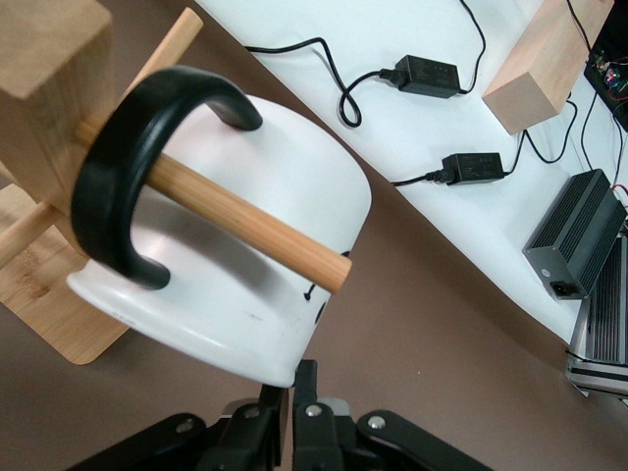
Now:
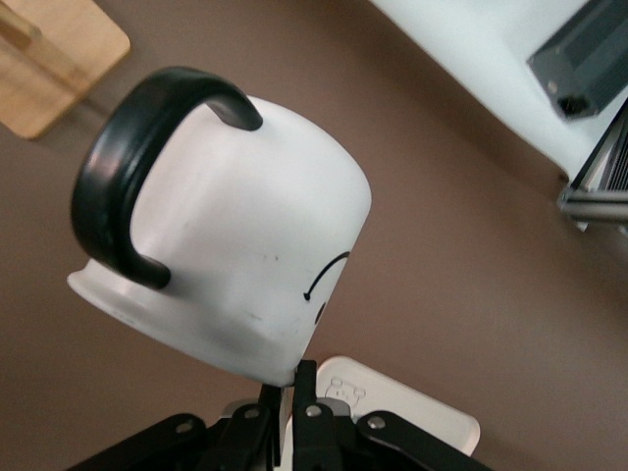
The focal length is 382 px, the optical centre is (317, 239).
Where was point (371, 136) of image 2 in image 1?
[421, 327]
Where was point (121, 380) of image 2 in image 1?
out of view
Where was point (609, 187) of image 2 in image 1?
[596, 356]
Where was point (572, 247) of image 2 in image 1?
[580, 414]
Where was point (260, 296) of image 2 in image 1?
moved
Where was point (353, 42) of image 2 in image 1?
[403, 240]
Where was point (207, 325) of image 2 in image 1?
moved
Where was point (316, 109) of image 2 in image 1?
[376, 304]
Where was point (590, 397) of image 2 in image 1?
out of view
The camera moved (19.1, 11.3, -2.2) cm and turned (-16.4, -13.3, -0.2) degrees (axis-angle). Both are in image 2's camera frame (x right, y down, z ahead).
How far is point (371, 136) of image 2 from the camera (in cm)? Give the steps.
Match in image 1: (421, 327)
Lens distortion: small
Without the rotation = (421, 327) rotated by (16.4, 13.3, 0.2) degrees = (521, 219)
Shift in x = 521 - 371 = 150 px
Pixels from centre = 521 - 317 = 204 px
Depth = (focal length * move right - pixels from centre * move ahead) / shift = (382 * 19.1 - 204 * (-2.2)) / 150 = (7296.2 - (-448.8)) / 150 = 7745 / 150 = 51.6 cm
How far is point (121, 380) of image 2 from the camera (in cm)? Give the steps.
Match in image 1: out of view, so can't triangulate
Depth ≈ 46.9 cm
